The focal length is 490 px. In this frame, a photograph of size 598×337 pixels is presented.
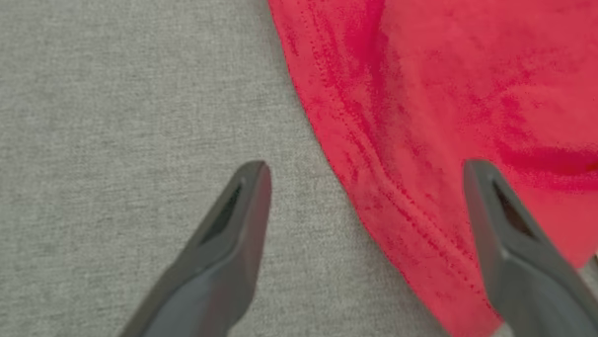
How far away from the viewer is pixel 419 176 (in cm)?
16.2

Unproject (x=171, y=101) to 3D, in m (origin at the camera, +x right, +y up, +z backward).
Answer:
(-0.049, 0.026, -0.198)

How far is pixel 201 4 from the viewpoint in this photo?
0.744 feet

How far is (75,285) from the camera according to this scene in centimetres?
16.8

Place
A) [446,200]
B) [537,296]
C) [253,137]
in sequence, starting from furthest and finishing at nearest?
[253,137] → [446,200] → [537,296]

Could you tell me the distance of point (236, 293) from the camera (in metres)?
0.09

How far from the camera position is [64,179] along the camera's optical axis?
0.18 meters

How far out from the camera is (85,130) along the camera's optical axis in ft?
0.64

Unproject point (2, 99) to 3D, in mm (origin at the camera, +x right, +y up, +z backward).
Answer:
(-114, 27, -204)

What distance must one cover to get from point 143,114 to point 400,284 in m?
0.11

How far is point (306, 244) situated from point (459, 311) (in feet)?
0.17

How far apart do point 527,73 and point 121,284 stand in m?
0.15

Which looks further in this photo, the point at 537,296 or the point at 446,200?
the point at 446,200

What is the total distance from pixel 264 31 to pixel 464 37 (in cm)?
9.0

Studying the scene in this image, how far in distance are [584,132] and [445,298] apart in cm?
7.4

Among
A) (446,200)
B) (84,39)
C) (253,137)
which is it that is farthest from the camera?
(84,39)

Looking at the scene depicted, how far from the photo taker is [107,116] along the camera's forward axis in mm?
197

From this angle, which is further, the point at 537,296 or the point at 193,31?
the point at 193,31

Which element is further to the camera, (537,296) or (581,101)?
(581,101)

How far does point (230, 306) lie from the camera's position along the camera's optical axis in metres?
0.09

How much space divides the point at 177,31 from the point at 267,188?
0.14m

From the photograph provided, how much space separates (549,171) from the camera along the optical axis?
16.3 cm

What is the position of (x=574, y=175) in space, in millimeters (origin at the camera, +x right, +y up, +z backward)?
(97, -3, -162)
